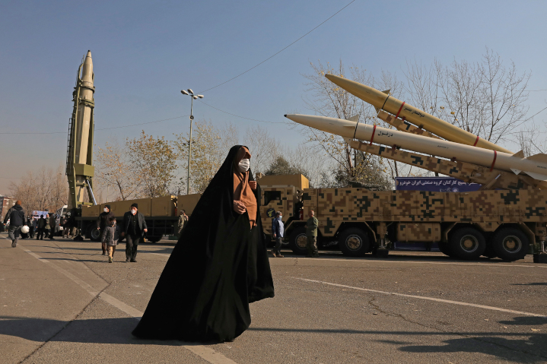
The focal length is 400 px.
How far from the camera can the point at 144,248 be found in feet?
55.8

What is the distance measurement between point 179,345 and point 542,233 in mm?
14257

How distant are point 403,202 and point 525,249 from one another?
4.20 metres

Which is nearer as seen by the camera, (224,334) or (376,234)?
(224,334)

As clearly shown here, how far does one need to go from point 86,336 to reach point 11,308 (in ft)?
5.93

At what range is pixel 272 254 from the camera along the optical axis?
46.4 feet

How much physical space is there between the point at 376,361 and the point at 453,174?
1393cm

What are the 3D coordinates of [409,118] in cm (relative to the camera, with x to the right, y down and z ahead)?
(582, -270, 1709)

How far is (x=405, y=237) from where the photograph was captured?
14.3 meters

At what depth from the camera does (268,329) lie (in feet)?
13.4

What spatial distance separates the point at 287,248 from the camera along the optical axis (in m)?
15.9

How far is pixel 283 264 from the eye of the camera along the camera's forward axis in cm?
1104

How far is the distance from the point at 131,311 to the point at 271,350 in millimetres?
2181

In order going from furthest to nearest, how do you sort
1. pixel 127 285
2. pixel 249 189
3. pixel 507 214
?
pixel 507 214 → pixel 127 285 → pixel 249 189

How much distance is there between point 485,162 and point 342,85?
22.3 feet

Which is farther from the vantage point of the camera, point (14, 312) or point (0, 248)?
point (0, 248)

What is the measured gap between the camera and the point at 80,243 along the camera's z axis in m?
19.2

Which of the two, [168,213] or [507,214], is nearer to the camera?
[507,214]

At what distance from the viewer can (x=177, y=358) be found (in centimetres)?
313

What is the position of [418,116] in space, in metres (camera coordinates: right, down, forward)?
(6.16, -2.77, 16.97)

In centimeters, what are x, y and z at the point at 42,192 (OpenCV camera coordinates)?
(-4474, 207, 7769)

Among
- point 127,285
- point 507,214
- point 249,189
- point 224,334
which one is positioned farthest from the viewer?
point 507,214

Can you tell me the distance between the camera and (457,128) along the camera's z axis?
16766 mm
